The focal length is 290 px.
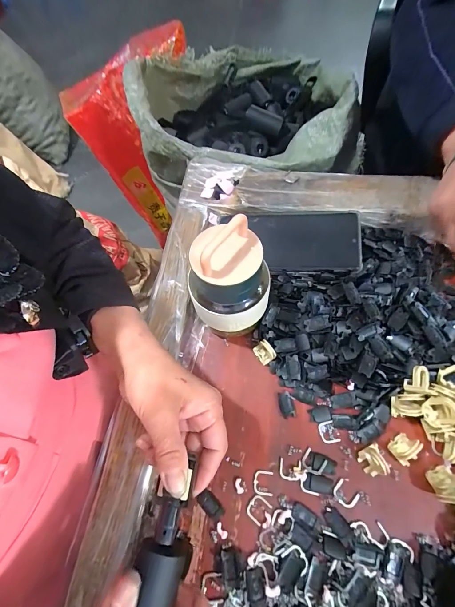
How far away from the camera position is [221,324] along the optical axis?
280 millimetres

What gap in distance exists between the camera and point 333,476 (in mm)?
259

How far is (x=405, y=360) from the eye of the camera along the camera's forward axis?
10.69 inches

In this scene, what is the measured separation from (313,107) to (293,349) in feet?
1.71

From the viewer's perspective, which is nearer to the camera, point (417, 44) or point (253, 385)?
point (253, 385)

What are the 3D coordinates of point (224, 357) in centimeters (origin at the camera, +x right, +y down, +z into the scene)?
(-0.3, 5.8, 31.7)

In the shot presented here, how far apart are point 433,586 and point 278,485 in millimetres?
128

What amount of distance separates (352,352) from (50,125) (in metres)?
1.84

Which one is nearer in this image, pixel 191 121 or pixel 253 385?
pixel 253 385

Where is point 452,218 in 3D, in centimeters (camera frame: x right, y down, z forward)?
(20.9, -7.9, 27.5)

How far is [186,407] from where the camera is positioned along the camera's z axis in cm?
21.9

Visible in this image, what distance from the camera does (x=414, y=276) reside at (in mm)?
319

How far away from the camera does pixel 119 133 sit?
72.0 cm

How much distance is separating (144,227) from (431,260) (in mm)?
1637

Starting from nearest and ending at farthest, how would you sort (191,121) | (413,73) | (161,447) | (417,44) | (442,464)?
(161,447)
(442,464)
(417,44)
(413,73)
(191,121)

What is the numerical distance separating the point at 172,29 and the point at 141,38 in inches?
4.02

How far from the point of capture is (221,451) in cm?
22.1

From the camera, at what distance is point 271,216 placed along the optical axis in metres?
0.35

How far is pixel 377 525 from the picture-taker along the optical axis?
241 mm

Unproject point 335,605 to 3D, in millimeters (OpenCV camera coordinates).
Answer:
(79, 222, 217)

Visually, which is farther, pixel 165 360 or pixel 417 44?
pixel 417 44

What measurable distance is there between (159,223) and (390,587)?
96.0cm

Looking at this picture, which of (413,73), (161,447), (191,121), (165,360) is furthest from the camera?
(191,121)
